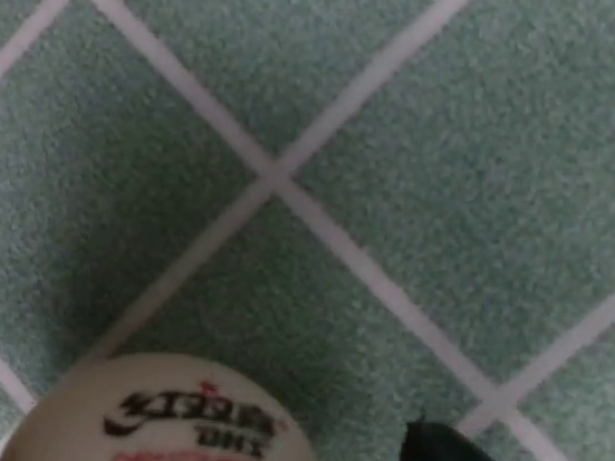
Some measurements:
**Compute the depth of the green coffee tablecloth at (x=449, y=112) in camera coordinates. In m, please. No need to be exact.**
Roughly 0.13 metres.

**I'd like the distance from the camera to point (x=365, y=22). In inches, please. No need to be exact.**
Looks like 5 inches.

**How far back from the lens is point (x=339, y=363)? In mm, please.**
Looks like 132 millimetres.

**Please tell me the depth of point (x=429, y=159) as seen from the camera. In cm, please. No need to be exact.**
Point (x=429, y=159) sits about 13 centimetres away.

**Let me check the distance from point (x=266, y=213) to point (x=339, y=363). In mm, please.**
Close to 22 millimetres.

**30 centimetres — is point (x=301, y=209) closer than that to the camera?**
Yes.

